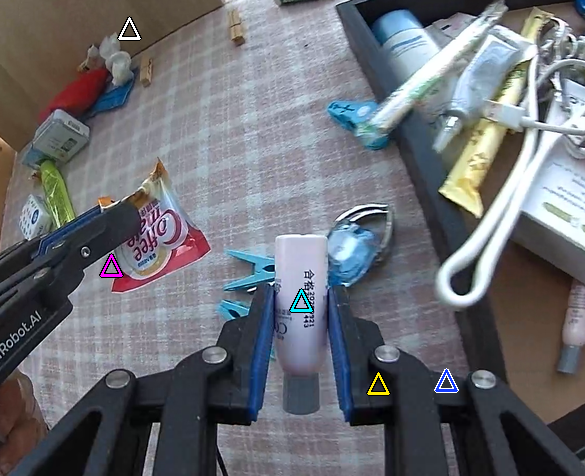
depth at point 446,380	72 millimeters
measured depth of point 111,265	286 millimeters
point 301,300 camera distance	112 millimeters
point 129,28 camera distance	332 millimeters
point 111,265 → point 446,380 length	308 millimeters
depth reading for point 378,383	74 millimeters
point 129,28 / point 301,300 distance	441 millimeters
